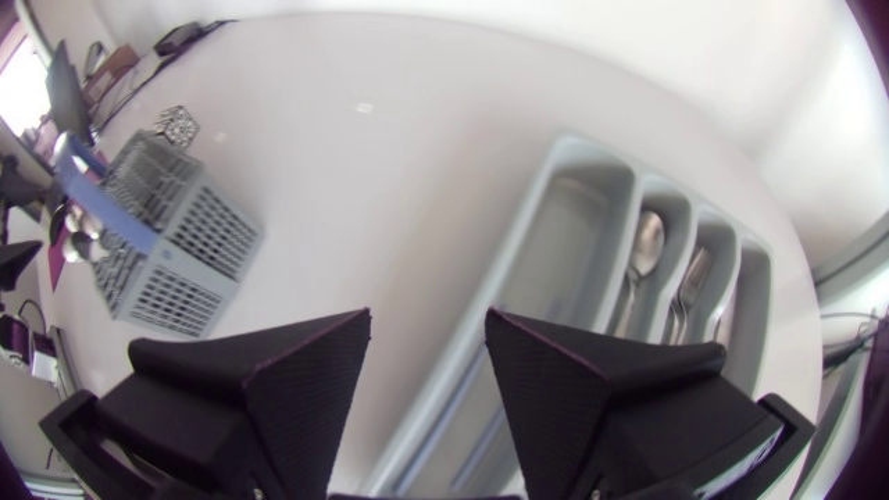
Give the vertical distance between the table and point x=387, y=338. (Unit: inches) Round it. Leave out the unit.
0
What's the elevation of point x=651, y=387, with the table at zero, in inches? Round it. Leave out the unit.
8
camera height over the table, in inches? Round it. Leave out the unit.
10
